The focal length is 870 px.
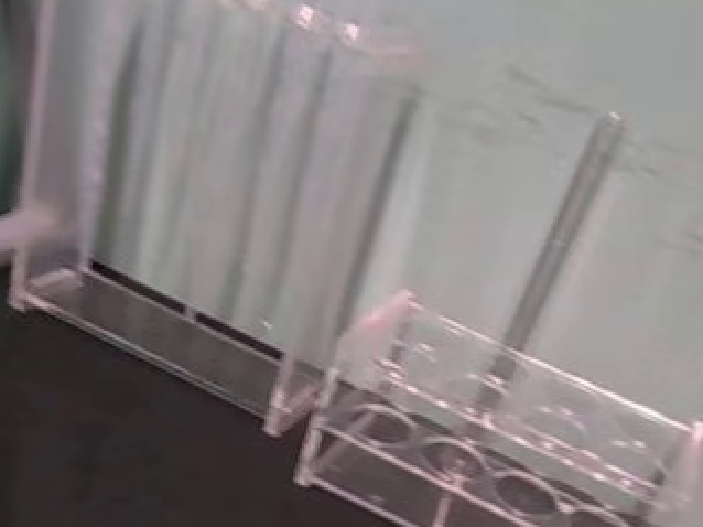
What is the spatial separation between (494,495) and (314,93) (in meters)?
0.209

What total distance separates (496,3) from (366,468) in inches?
8.50

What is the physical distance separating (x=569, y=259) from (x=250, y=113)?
0.575 feet

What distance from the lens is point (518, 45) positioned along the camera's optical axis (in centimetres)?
39.0

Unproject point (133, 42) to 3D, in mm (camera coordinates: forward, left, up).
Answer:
(446, 103, 105)

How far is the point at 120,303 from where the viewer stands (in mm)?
476

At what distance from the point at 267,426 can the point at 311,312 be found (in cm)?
6.8

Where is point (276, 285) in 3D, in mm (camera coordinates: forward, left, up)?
(477, 39, -13)

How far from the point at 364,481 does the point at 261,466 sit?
46 millimetres

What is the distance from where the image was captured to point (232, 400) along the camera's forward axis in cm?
42.3

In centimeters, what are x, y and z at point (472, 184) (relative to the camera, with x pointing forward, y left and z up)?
(41.4, -5.8, 3.7)

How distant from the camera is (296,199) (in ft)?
1.499

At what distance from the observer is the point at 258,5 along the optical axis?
384mm

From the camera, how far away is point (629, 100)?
37.3 centimetres

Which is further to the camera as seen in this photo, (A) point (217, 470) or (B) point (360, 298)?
(B) point (360, 298)

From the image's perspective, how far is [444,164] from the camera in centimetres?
41.9

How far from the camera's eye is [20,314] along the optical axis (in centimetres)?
45.0

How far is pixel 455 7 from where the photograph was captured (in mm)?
399

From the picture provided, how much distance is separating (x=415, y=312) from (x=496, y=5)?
14.9 cm
